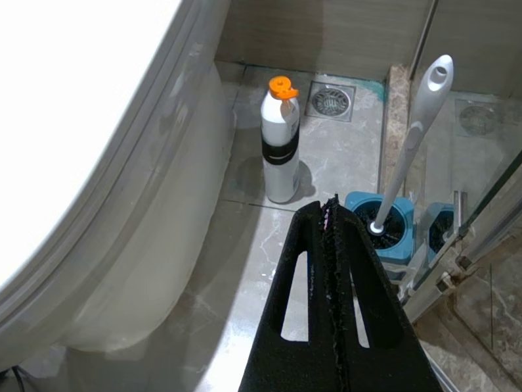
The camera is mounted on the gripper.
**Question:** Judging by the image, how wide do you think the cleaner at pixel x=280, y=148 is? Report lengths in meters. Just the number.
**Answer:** 0.059

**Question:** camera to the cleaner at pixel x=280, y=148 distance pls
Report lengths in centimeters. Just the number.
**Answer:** 64.9

